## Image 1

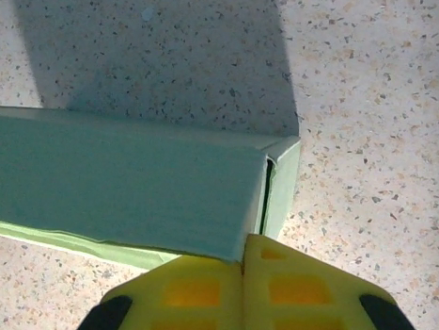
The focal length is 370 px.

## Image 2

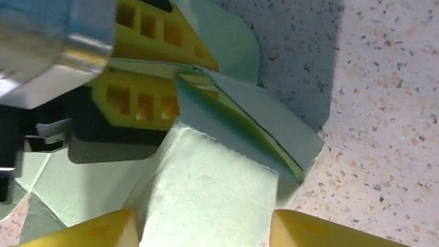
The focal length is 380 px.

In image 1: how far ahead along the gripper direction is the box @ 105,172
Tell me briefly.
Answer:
About 0.5 in along the axis.
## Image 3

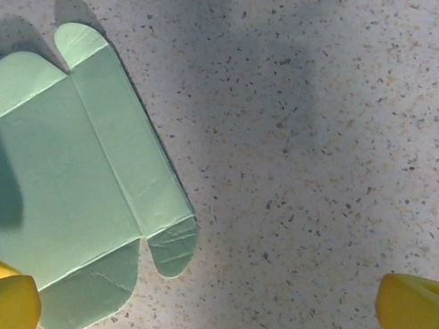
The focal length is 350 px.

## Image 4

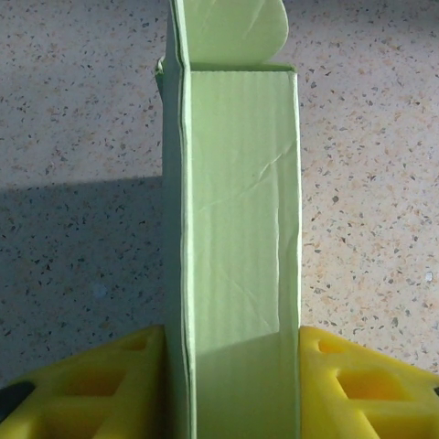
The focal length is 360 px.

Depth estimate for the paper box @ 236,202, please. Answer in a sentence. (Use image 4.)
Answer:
It's about 3.2 in away.
